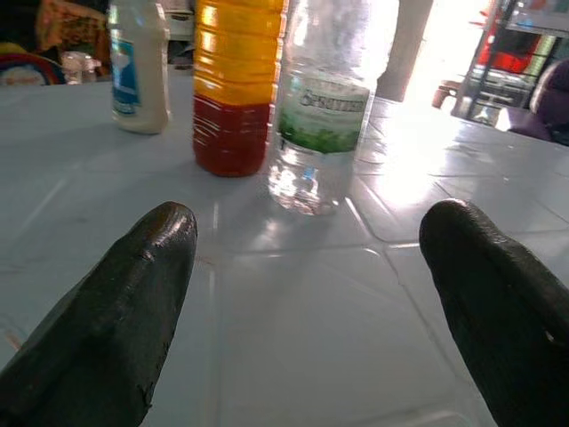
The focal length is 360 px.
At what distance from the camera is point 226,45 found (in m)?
0.247

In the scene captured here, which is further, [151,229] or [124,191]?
[124,191]

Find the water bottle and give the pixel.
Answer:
[322,107]

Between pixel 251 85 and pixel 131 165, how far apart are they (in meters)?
0.116

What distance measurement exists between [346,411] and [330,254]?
0.101m

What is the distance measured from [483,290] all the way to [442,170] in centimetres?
36.0

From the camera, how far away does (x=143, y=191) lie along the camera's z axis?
0.255m

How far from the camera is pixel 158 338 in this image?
0.073m

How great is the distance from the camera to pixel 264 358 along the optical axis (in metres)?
0.151

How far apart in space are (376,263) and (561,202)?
0.277m

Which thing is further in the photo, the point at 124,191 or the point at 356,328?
the point at 124,191

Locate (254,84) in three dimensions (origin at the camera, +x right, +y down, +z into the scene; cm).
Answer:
(-2.1, -9.1, 26.3)

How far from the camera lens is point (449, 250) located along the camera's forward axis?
88 mm

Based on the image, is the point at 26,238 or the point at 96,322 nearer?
the point at 96,322

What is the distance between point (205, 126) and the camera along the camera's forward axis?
0.282 metres

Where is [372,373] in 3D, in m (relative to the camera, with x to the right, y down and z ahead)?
(0.038, 0.070, 0.152)

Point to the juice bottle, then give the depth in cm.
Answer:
(237,84), 25.9 cm

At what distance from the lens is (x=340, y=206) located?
0.283 metres

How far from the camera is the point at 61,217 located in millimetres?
214
